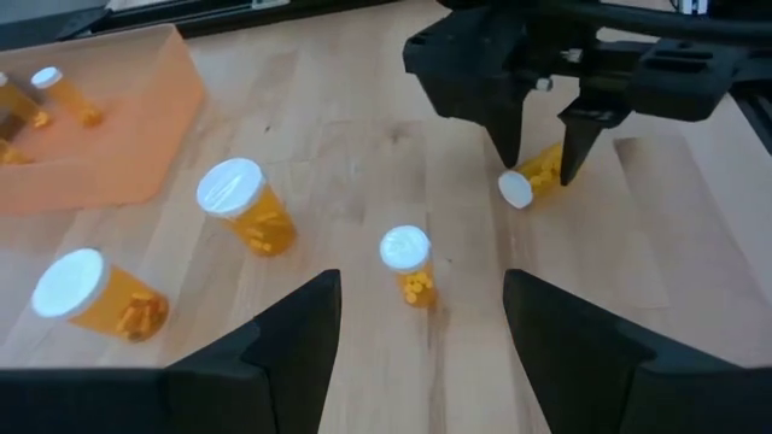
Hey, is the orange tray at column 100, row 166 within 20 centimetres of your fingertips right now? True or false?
false

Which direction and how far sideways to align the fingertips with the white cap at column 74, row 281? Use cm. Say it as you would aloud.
twenty centimetres to the left

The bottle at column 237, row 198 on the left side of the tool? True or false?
true

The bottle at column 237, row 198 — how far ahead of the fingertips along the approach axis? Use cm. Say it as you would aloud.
fourteen centimetres

